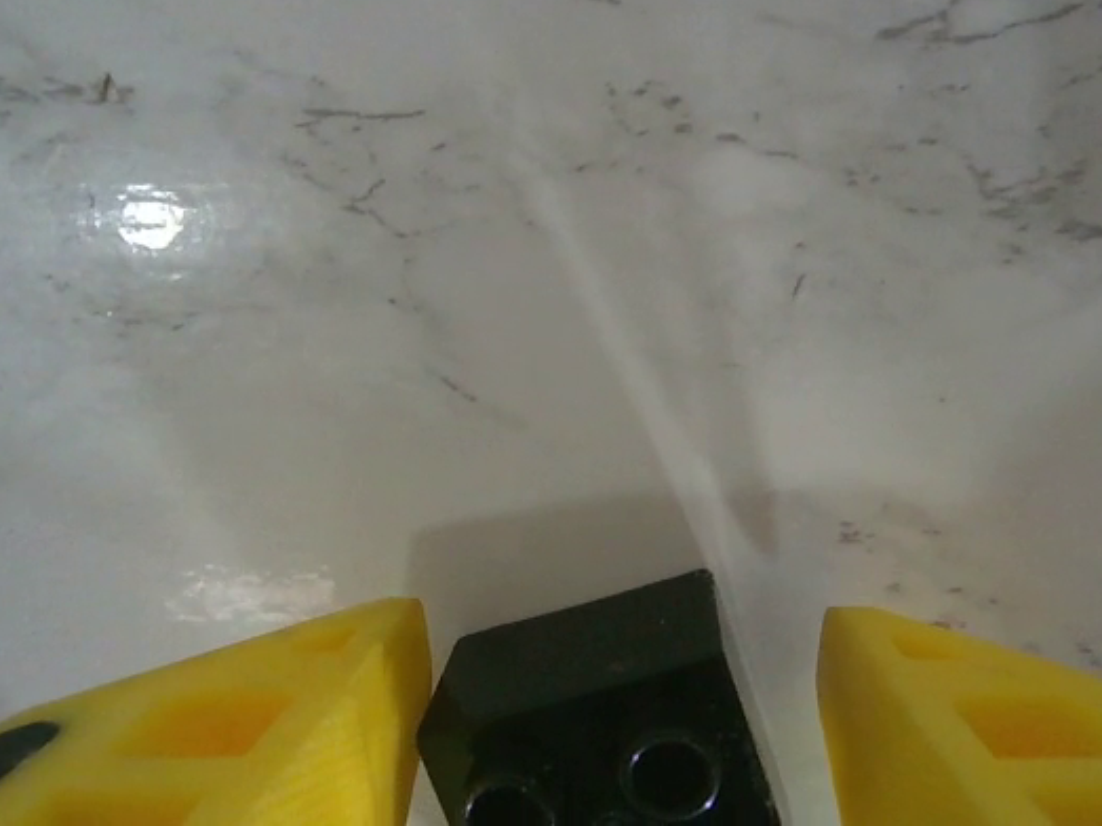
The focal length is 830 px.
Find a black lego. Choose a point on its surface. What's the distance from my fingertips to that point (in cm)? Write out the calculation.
Where the fingertips would meet: at (626, 647), depth ≈ 9.3 cm
Black lego: at (582, 687), depth ≈ 8.0 cm
Forward = object depth − fingertip depth = 8.0 − 9.3 = -1.3 cm
Right of the fingertips ≈ -0.4 cm
Down from the fingertips ≈ -0.1 cm
Distance = √(forward² + right² + down²) = √((-1.3)² + (-0.4)² + (-0.1)²) = 1.4 cm
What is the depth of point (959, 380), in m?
0.091
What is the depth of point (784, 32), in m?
0.086
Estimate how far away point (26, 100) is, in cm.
9.1
